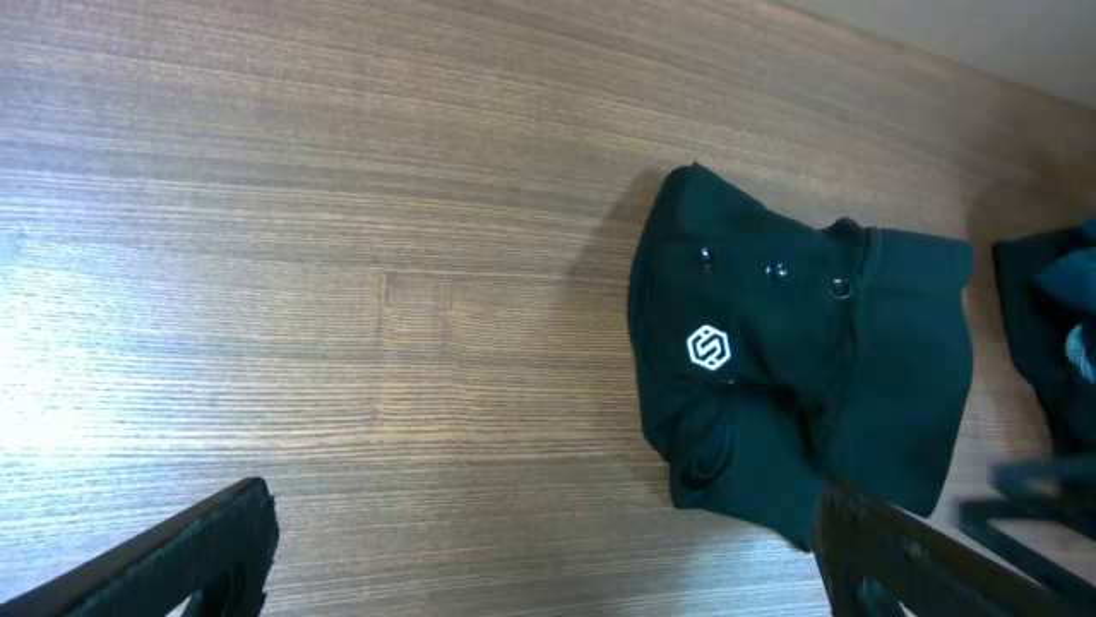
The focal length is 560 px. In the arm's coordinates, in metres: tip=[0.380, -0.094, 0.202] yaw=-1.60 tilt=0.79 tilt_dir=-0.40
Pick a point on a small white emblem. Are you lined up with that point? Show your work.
Small white emblem: at (709, 343)
Where the gripper would land if lowered straight down: (404, 475)
Error right in the image ≈ 0.158 m
Error up in the image ≈ 0.074 m
Image right, in the arm's axes = (cos(yaw), sin(yaw)) = (cos(-1.60), sin(-1.60)) = (-0.029, -1.000)
Image up, in the arm's axes = (-sin(yaw), cos(yaw)) = (1.000, -0.029)
Move = error right × image right + error up × image up = 0.158 × (-0.029, -1.000) + 0.074 × (1.000, -0.029) = (0.069, -0.160) m
New position = tip + move = (0.380, -0.094) + (0.069, -0.160) = (0.449, -0.254) m
Distance to move = √(0.069² + (-0.160)²) = 0.174 m
Lined up (within 0.02 m)? 0.174 ≥ 0.02, so no
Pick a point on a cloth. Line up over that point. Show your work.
Cloth: at (797, 323)
Where the gripper would land if lowered straight down: (404, 475)
Error right in the image ≈ 0.199 m
Error up in the image ≈ 0.084 m
Image right, in the arm's axes = (cos(yaw), sin(yaw)) = (cos(-1.60), sin(-1.60)) = (-0.029, -1.000)
Image up, in the arm's axes = (-sin(yaw), cos(yaw)) = (1.000, -0.029)
Move = error right × image right + error up × image up = 0.199 × (-0.029, -1.000) + 0.084 × (1.000, -0.029) = (0.078, -0.201) m
New position = tip + move = (0.380, -0.094) + (0.078, -0.201) = (0.458, -0.295) m
Distance to move = √(0.078² + (-0.201)²) = 0.216 m
Already lined up (within 0.02 m)? 0.216 ≥ 0.02, so no
